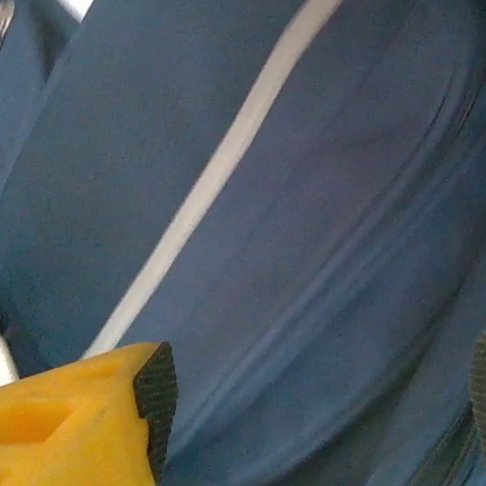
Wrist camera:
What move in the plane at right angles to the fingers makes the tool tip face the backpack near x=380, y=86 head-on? right: 0.9 inches, up: 0.6 inches
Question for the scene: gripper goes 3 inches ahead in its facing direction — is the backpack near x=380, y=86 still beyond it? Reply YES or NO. YES
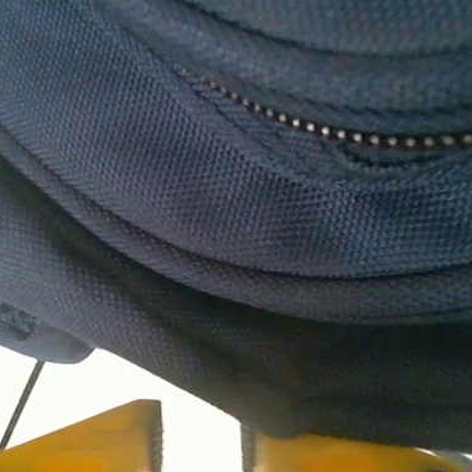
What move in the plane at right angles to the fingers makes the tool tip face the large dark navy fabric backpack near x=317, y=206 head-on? right: 0.6 inches, up: 1.8 inches
